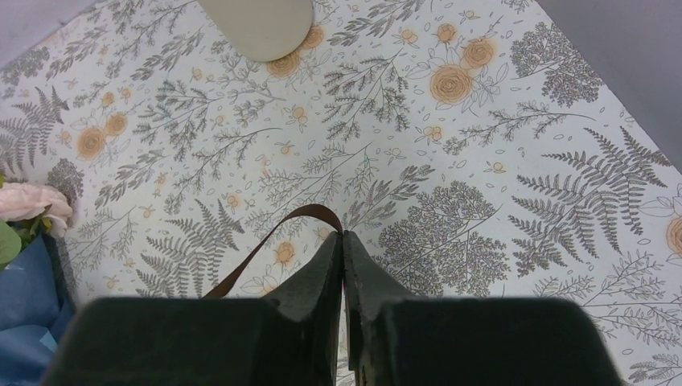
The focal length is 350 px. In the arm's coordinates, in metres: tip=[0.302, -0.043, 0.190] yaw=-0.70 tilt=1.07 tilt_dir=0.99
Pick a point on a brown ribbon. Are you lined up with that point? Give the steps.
Brown ribbon: pixel (316, 211)
Spot straight below the gripper: (388, 250)
Error right in the picture ≈ -0.069 m
Error up in the picture ≈ 0.040 m
Picture right, in the arm's axes = (cos(yaw), sin(yaw)) = (cos(-0.70), sin(-0.70)) = (0.765, -0.644)
Picture up, in the arm's axes = (-sin(yaw), cos(yaw)) = (0.644, 0.765)
Move = error right × picture right + error up × picture up = -0.069 × (0.765, -0.644) + 0.040 × (0.644, 0.765) = (-0.027, 0.075) m
New position = tip + move = (0.302, -0.043) + (-0.027, 0.075) = (0.275, 0.032) m
Length of the move = √((-0.027)² + 0.075²) = 0.080 m
Lined up (within 0.02 m)? 0.080 ≥ 0.02, so no
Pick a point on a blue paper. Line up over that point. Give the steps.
Blue paper: pixel (36, 314)
Spot straight below the gripper: (388, 250)
Error right in the picture ≈ -0.355 m
Error up in the picture ≈ -0.061 m
Picture right, in the arm's axes = (cos(yaw), sin(yaw)) = (cos(-0.70), sin(-0.70)) = (0.765, -0.644)
Picture up, in the arm's axes = (-sin(yaw), cos(yaw)) = (0.644, 0.765)
Move = error right × picture right + error up × picture up = -0.355 × (0.765, -0.644) + (-0.061) × (0.644, 0.765) = (-0.311, 0.182) m
New position = tip + move = (0.302, -0.043) + (-0.311, 0.182) = (-0.009, 0.139) m
Length of the move = √((-0.311)² + 0.182²) = 0.360 m
Already lined up (within 0.02 m)? 0.360 ≥ 0.02, so no
